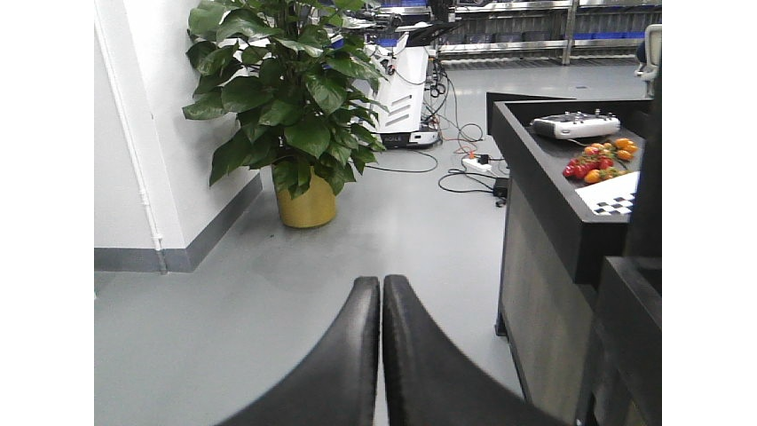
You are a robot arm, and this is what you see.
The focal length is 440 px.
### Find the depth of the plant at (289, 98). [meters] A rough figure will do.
1.9 meters

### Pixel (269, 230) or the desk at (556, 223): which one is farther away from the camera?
pixel (269, 230)

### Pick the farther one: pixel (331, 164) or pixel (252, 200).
pixel (252, 200)

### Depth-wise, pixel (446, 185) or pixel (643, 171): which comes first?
pixel (643, 171)

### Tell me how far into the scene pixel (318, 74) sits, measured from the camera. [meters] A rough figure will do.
1.8 meters

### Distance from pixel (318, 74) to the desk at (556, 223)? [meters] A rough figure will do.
1.3 meters

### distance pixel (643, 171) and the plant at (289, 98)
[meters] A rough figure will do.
1.6 meters

